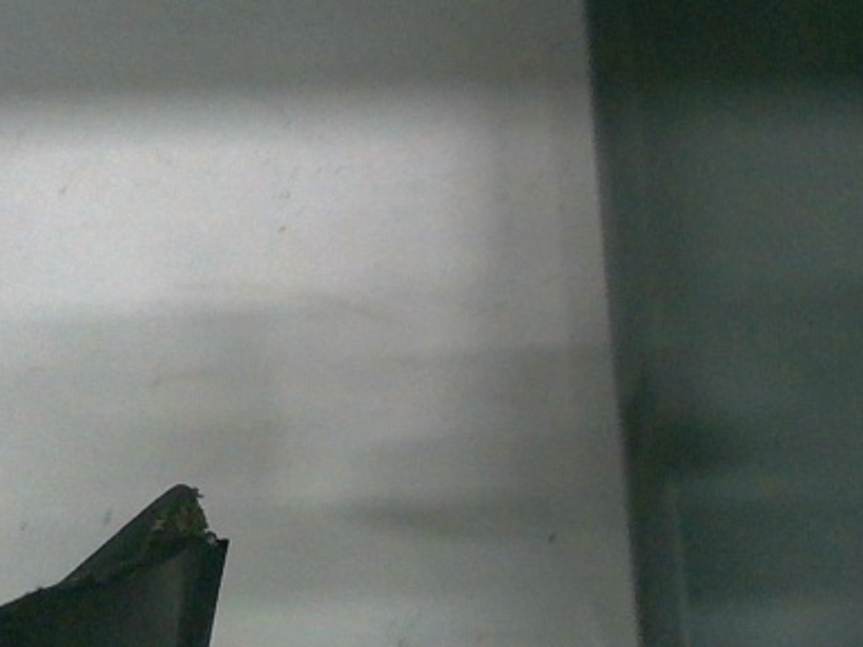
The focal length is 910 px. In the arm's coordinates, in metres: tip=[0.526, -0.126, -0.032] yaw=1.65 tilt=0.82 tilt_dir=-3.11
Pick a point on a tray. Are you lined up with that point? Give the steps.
Tray: at (634, 422)
Where the gripper would land if it went straight down: (545, 530)
Error right in the image ≈ 0.014 m
Error up in the image ≈ 0.016 m
Image right, in the arm's axes = (cos(yaw), sin(yaw)) = (cos(1.65), sin(1.65)) = (-0.079, 0.997)
Image up, in the arm's axes = (-sin(yaw), cos(yaw)) = (-0.997, -0.079)
Move = error right × image right + error up × image up = 0.014 × (-0.079, 0.997) + 0.016 × (-0.997, -0.079) = (-0.017, 0.013) m
New position = tip + move = (0.526, -0.126) + (-0.017, 0.013) = (0.509, -0.113) m
Distance to move = √((-0.017)² + 0.013²) = 0.021 m
Lined up (within 0.02 m)? 0.021 ≥ 0.02, so no
